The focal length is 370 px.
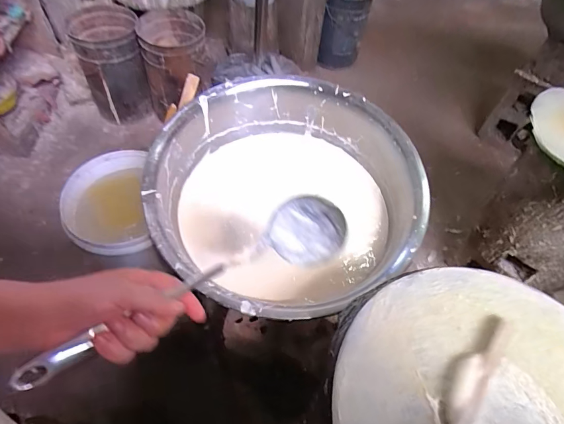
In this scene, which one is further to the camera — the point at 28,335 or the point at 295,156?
the point at 295,156

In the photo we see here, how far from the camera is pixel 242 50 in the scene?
2098mm

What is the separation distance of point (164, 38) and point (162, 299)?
5.442ft

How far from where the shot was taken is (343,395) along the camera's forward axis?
42.7cm

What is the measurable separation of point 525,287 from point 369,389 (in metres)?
0.277

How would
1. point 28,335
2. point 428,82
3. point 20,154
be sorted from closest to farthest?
point 28,335
point 20,154
point 428,82

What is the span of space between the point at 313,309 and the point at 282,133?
51.5 cm

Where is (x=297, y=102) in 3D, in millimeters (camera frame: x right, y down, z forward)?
(38, -268, 915)

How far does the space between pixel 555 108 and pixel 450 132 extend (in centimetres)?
114.0

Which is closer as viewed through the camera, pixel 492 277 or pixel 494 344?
pixel 494 344

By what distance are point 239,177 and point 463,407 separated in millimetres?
772

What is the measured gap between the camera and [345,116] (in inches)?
35.49

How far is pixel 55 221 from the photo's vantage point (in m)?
1.488

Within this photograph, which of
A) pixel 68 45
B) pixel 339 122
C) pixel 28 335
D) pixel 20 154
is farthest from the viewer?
pixel 68 45

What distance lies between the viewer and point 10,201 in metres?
1.486

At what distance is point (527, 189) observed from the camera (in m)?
1.040

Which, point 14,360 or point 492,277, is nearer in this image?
point 14,360

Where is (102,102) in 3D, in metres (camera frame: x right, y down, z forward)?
(-0.853, -0.522, 1.781)

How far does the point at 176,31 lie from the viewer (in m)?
1.679

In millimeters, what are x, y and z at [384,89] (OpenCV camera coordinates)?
(580, -697, 2122)

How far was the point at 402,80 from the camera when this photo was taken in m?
2.078

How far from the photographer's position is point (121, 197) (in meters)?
0.904

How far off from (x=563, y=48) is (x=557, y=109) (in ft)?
3.039
